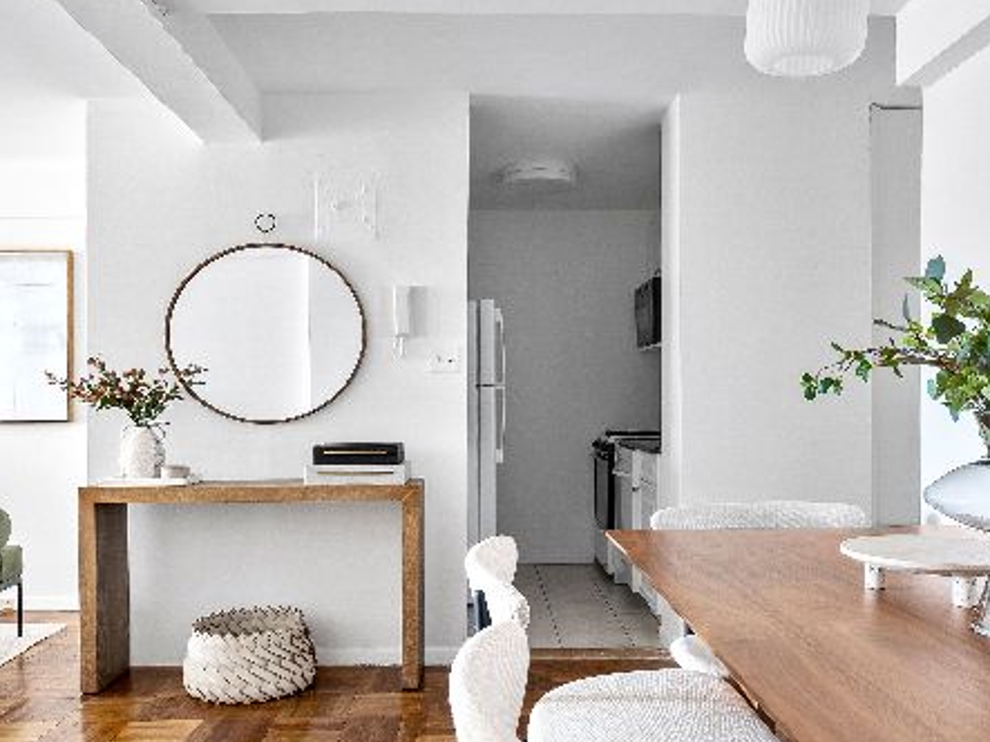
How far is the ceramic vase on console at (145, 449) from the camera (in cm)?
441.8
